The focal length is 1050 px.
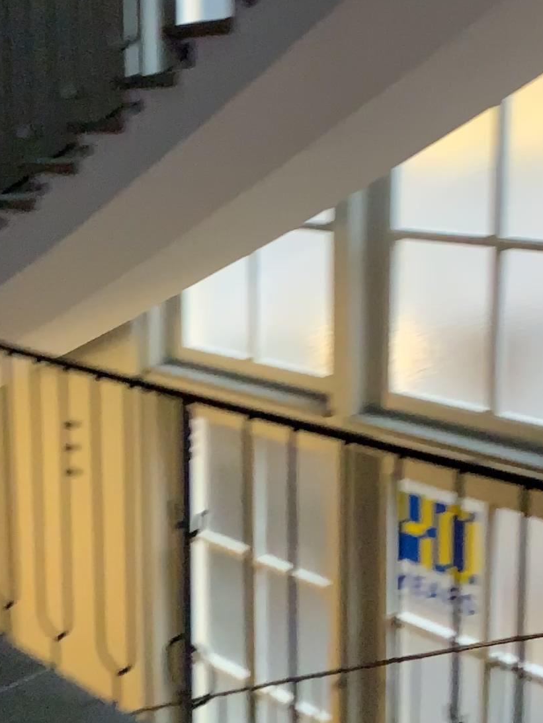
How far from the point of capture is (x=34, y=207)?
13.7 feet

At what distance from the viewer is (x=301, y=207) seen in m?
4.48

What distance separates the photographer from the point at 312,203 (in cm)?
446

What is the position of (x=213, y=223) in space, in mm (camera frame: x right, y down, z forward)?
(-238, -562, 4245)

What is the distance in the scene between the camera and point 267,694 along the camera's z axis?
2.63 m

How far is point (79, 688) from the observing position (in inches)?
120

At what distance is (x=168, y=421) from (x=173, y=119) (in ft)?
4.51

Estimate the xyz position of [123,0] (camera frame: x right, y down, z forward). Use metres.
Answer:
(-0.51, -1.25, 3.55)

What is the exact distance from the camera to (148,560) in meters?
2.70

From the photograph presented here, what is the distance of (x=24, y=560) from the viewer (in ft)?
10.5

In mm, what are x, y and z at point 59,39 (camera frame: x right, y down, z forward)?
(-799, -1208, 3859)

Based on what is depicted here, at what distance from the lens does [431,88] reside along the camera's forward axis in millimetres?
3521

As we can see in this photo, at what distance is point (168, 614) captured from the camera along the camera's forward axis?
272 cm
